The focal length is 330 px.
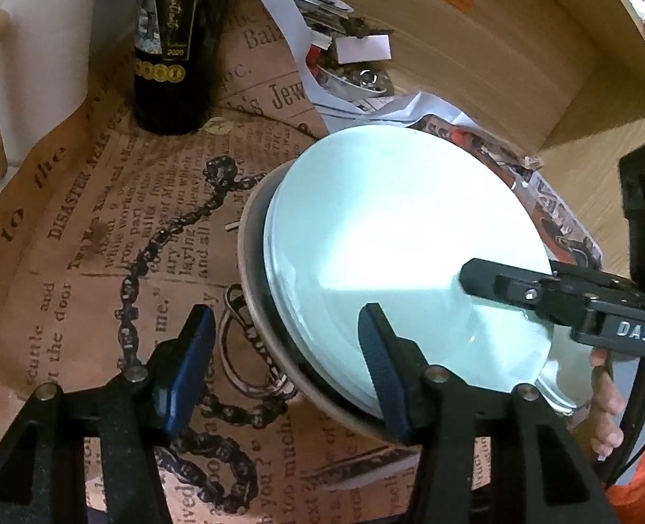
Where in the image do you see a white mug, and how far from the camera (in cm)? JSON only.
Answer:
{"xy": [35, 56], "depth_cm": 9.5}

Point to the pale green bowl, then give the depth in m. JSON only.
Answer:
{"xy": [394, 256], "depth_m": 0.166}

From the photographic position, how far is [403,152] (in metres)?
0.165

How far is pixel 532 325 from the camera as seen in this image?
13.6 cm

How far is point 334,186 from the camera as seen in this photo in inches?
5.91

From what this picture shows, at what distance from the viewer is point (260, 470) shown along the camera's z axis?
0.382 ft

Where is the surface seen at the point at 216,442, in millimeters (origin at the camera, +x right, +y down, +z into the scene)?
(-41, 76, 115)

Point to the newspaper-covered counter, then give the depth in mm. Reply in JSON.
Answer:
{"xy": [77, 256], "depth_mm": 141}

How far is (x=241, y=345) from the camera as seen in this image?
0.475ft

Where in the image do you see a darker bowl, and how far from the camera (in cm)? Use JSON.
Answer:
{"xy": [254, 278], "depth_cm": 11.1}

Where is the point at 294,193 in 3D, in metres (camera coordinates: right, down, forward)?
(-0.011, -0.028, 0.131)

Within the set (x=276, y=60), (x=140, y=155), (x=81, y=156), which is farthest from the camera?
(x=276, y=60)

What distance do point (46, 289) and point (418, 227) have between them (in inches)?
8.00

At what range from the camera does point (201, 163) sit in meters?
0.212

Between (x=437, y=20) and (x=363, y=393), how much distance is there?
49.8 cm

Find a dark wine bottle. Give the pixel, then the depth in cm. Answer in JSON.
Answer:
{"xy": [183, 8], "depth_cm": 15.2}

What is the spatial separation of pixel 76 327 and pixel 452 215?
20.6cm

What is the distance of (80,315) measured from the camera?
0.404ft

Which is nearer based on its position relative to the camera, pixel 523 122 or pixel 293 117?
pixel 293 117

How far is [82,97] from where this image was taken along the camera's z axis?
0.152 meters

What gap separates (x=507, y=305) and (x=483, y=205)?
0.059 metres

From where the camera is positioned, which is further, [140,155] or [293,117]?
[293,117]
